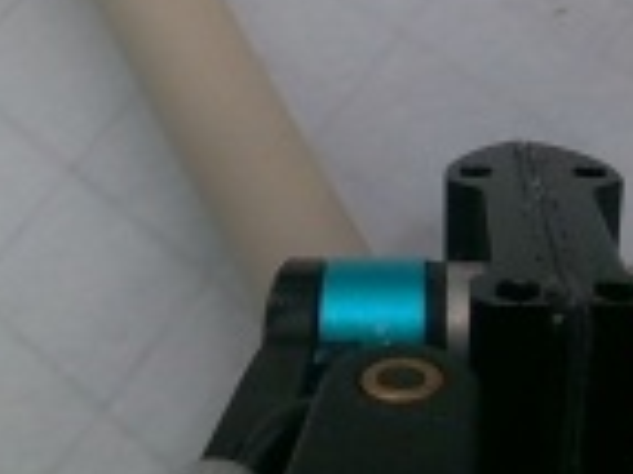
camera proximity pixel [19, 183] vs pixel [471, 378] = pixel [471, 378]
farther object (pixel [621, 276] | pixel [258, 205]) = pixel [258, 205]
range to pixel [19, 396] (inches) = 5
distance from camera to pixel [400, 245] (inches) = 4
